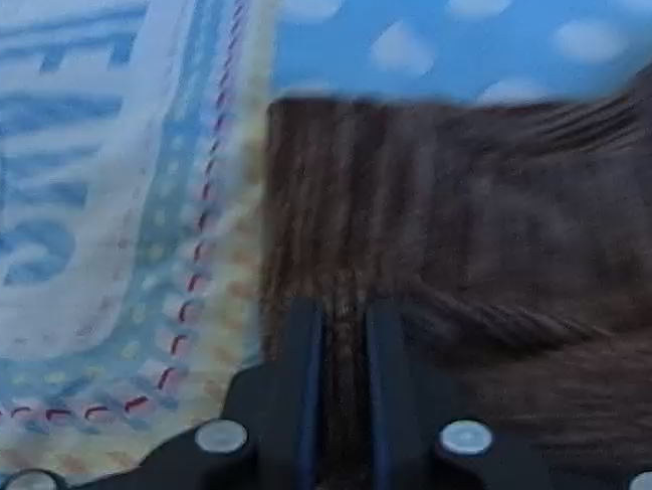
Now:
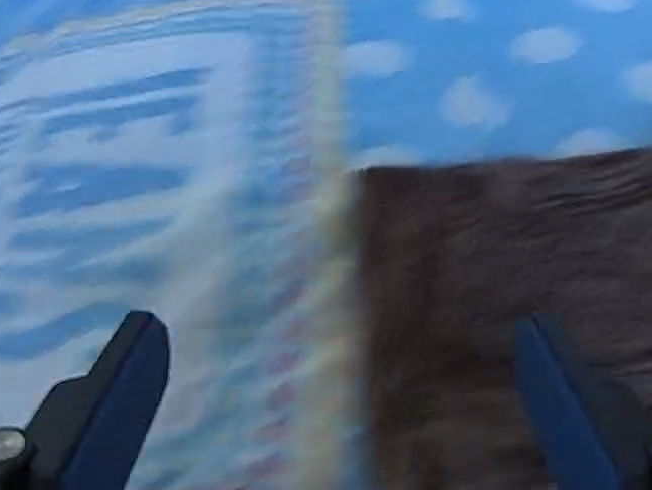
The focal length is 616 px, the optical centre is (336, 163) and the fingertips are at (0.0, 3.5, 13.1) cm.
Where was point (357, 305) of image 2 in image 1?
[261, 230]
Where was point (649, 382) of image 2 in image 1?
[545, 318]
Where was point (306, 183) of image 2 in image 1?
[230, 115]
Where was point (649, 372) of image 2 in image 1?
[552, 315]
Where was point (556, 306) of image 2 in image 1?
[458, 243]
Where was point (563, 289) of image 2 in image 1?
[468, 227]
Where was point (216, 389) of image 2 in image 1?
[127, 305]
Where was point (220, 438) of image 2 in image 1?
[126, 350]
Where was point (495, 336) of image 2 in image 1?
[391, 268]
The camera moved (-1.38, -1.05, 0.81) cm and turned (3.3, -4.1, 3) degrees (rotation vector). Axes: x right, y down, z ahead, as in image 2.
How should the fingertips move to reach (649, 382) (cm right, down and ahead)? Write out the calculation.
In image 1: (545, 318)
Lens distortion: too large to triangulate
Depth by eye: about 14.1 cm
Right of the camera: about 8.3 cm
Down from the camera: about 5.8 cm
From the fingertips = (right, down, depth) - fingertips = (8.3, 5.8, 14.1) - (0.0, 3.5, 13.1) = (8.3, 2.3, 1.0) cm
Between the fingers? no
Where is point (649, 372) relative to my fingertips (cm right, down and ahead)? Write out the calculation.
In image 1: (552, 315)
Lens distortion: too large to triangulate
Depth by eye: about 14.3 cm
Right of the camera: about 8.4 cm
Down from the camera: about 5.6 cm
From the fingertips = (right, down, depth) - fingertips = (8.4, 5.6, 14.3) - (0.0, 3.5, 13.1) = (8.4, 2.1, 1.2) cm
Between the fingers? no
